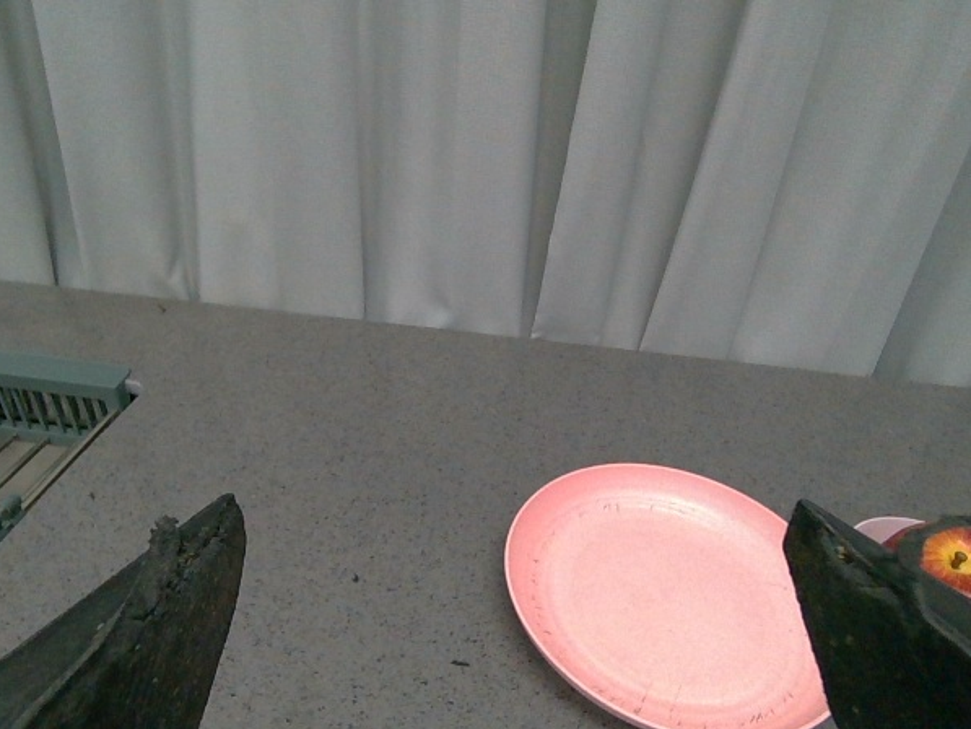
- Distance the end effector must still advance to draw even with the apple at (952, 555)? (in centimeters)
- Around 22 cm
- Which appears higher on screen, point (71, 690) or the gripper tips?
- The gripper tips
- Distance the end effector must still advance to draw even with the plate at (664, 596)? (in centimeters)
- Around 24 cm
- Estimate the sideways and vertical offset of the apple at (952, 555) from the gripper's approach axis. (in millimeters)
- 308 mm right, 221 mm down
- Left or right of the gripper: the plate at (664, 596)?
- Right
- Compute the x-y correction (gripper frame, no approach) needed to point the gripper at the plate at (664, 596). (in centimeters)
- 14 cm right, 27 cm down
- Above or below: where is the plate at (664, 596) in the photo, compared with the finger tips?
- Below
